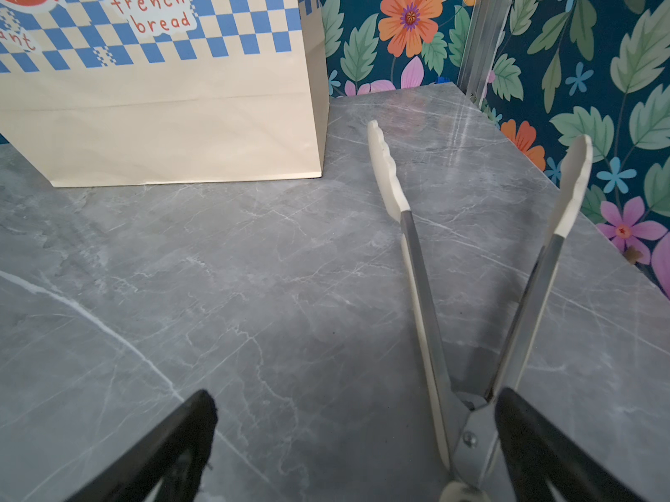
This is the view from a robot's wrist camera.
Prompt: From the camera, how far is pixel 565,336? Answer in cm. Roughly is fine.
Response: approximately 17 cm

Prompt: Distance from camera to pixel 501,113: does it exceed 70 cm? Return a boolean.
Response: false

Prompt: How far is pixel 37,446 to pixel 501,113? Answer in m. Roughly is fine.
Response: approximately 0.54 m

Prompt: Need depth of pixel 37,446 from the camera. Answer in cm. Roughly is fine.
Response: approximately 16 cm

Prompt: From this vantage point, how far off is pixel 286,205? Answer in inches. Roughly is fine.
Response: approximately 10 in

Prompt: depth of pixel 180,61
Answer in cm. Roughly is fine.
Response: approximately 21 cm

